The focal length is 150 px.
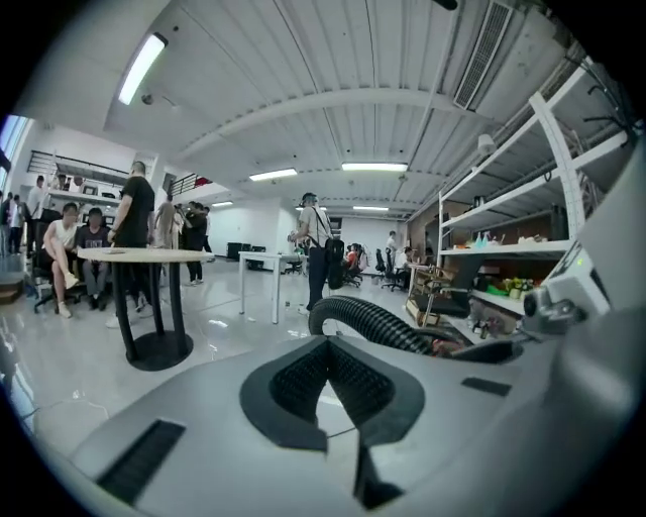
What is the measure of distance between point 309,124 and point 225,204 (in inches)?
210.73

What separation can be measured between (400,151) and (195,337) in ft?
13.37

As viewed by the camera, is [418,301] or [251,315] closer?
[418,301]

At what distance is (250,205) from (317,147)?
3.89 meters

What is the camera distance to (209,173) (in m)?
3.38

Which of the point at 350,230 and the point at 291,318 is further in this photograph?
the point at 350,230

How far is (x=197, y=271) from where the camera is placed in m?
2.54

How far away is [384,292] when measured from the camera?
3673mm

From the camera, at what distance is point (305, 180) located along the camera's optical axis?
13.541 ft

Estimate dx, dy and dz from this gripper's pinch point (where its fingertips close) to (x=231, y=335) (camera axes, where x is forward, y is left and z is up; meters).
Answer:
(1.111, 0.901, -0.658)

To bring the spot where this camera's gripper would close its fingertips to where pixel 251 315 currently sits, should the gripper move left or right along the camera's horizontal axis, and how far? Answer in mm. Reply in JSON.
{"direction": "left", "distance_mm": 925}

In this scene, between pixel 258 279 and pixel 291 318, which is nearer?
pixel 291 318

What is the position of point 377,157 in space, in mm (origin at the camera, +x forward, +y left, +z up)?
(2724, -1063, 2167)

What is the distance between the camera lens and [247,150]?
2.69 m

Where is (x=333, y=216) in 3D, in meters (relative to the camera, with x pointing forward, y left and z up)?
(5.706, -0.294, 1.702)

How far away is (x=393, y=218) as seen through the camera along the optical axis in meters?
5.43

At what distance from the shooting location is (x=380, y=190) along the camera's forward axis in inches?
169.53

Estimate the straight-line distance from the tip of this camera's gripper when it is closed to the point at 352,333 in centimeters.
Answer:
162.5

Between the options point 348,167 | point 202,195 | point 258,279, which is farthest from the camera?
point 202,195

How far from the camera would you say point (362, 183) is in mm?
3986

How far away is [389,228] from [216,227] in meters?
7.07

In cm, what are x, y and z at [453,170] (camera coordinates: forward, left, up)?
(246.7, -281.8, 200.5)

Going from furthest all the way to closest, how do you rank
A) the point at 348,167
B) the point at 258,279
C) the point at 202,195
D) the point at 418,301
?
1. the point at 202,195
2. the point at 258,279
3. the point at 348,167
4. the point at 418,301

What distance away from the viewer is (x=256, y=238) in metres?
5.43

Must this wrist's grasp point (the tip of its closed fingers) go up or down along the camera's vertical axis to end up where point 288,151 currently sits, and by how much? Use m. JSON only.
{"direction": "up", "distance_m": 2.393}

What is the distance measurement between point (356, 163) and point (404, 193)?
2.52m

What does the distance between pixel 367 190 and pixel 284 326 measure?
4.46m
